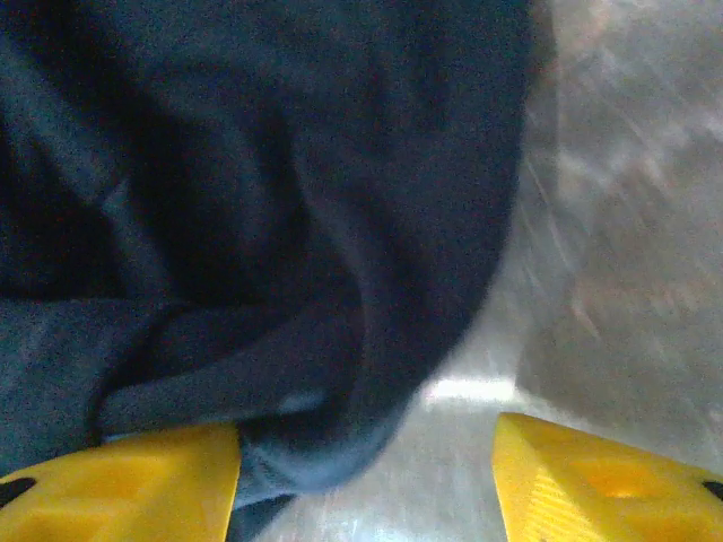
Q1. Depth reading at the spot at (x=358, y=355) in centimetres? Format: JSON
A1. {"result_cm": 9.4}

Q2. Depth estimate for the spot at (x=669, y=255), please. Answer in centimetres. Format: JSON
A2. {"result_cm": 7.9}

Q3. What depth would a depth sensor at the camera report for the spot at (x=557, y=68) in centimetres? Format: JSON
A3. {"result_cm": 7.8}

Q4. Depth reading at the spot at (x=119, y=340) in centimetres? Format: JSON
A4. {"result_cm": 8.5}

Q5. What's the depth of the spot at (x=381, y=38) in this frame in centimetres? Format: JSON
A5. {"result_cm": 8.8}

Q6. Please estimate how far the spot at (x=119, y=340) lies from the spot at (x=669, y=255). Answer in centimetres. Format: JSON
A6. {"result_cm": 10.4}

